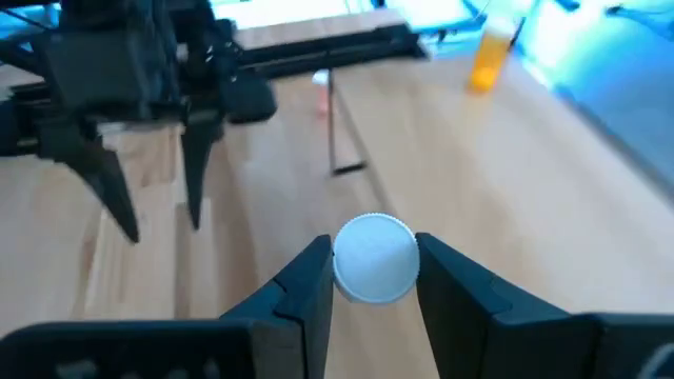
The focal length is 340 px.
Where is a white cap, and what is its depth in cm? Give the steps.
Position in the image: (375, 262)
Opposite edges: (376, 214), (376, 303)
Size in pixels = 303 − 214 = 89 px
Real size ≈ 2.6 cm
Distance from the camera = focal length × real size / size in pixels = 340 × 2.6 / 89 = 9.9 cm
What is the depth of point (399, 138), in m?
0.280
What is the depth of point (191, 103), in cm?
24.9
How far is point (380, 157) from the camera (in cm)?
26.7
